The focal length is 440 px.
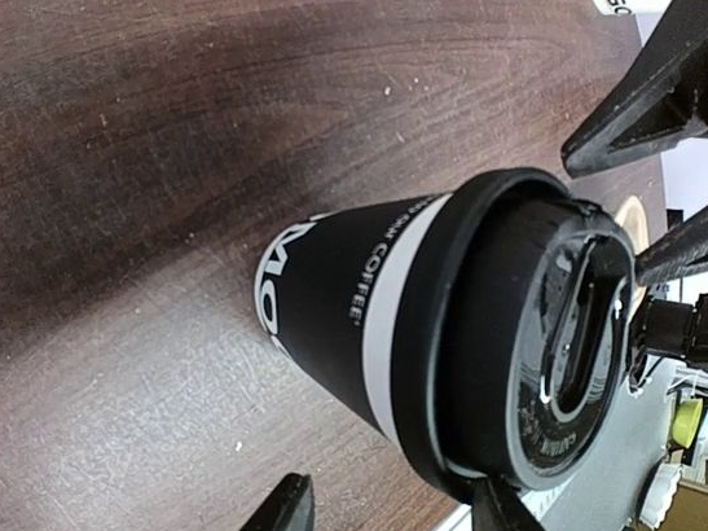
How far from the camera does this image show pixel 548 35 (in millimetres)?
282

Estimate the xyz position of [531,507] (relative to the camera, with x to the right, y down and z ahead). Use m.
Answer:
(0.160, 0.223, 0.335)

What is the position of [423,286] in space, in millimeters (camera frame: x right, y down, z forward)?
(14, 4, 84)

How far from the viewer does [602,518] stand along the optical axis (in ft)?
1.612

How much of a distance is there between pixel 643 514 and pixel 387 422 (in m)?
0.832

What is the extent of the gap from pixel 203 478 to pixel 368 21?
0.226 m

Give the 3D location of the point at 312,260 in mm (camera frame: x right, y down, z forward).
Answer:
(-13, -1, 132)

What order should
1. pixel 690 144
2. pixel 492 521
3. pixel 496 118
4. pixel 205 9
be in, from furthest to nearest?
pixel 690 144
pixel 496 118
pixel 205 9
pixel 492 521

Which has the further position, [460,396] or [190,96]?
[190,96]

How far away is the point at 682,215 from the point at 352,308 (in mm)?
665

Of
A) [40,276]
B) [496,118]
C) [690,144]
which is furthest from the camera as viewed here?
[690,144]

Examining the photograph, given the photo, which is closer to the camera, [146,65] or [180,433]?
[146,65]

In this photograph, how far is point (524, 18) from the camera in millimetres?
264

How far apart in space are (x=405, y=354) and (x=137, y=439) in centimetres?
13.0

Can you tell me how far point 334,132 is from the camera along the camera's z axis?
7.45 inches

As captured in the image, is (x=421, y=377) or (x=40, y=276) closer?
(x=421, y=377)

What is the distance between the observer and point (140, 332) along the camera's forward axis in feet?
0.494

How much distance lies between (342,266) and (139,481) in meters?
0.130

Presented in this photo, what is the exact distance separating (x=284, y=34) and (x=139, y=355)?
144 millimetres

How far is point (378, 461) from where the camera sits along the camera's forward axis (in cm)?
22.5

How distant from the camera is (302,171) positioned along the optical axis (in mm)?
183

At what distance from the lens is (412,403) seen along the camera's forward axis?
0.267ft

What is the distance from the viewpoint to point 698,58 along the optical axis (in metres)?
0.095
